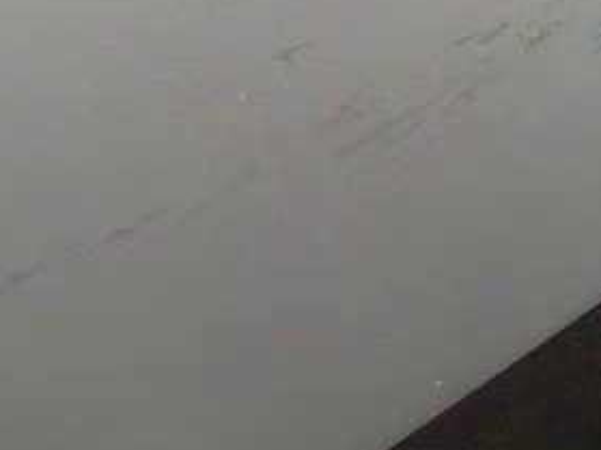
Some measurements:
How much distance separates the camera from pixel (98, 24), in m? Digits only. 0.376
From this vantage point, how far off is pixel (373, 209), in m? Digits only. 0.461
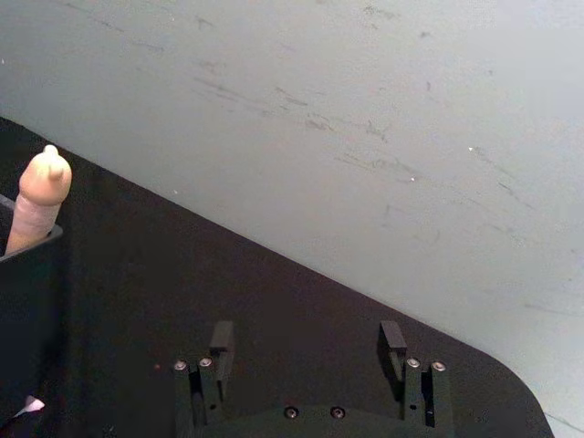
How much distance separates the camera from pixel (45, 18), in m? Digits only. 0.438
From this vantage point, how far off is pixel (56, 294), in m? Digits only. 0.293
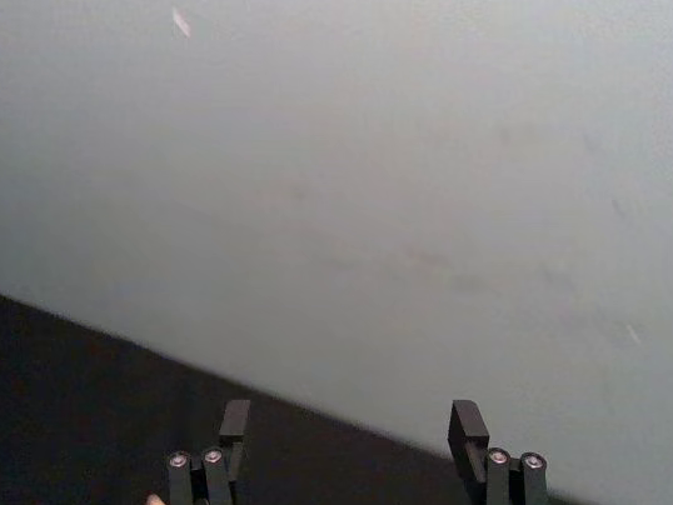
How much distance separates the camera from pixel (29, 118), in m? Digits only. 0.575
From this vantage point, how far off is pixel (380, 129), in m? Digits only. 0.393
